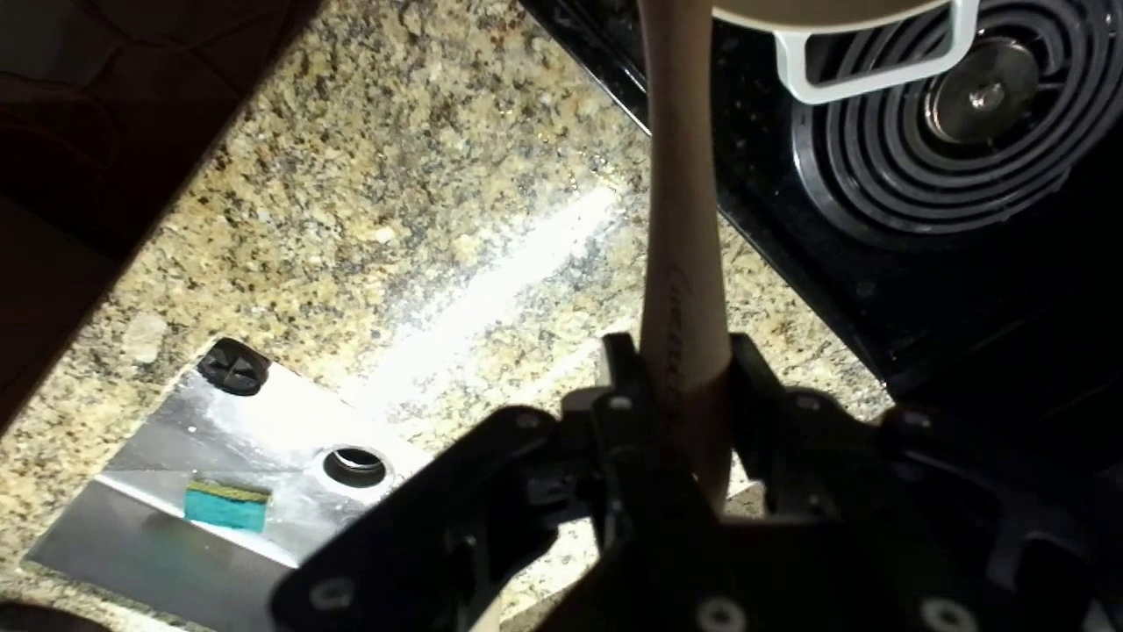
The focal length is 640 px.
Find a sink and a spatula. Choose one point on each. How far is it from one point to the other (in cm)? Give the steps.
Sink: pixel (284, 439), depth ≈ 88.1 cm
Spatula: pixel (683, 211), depth ≈ 15.5 cm
Difference in the image plane ≈ 45.5 cm
Depth difference = 88.1 - 15.5 = 72.6 cm
Total distance = √(difference in the image plane² + depth difference²) = √(45.5² + 72.6²) = 85.7 cm
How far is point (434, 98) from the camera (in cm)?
45.2
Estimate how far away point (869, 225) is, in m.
0.453
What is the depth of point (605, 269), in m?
0.540
